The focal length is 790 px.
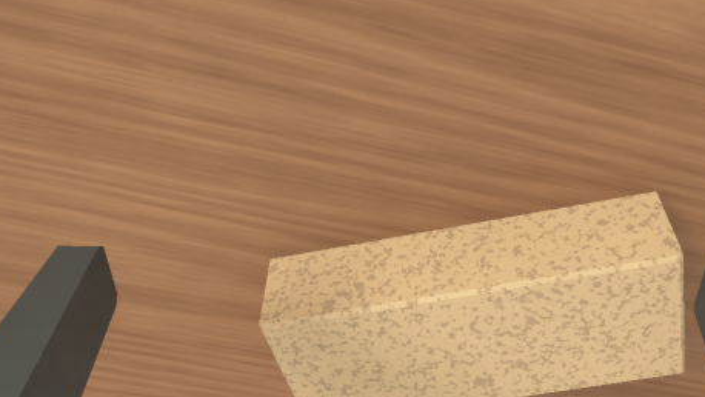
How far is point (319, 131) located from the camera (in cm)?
15.4

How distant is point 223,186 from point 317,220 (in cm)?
2.1

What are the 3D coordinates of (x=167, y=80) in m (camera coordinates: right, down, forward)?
(-0.034, -0.022, 0.148)

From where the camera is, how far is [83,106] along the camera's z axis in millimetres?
153

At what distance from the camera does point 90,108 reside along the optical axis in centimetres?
15.3

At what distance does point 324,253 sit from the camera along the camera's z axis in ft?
0.565

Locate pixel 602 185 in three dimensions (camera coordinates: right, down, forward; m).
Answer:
(0.052, -0.003, 0.160)

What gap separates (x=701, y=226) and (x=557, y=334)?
0.133ft

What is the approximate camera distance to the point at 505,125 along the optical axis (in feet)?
0.497

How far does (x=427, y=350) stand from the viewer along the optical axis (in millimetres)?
163

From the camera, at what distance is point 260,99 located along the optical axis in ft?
0.493

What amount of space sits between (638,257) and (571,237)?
14mm

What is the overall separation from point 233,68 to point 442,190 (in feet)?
0.161

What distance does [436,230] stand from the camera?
169mm
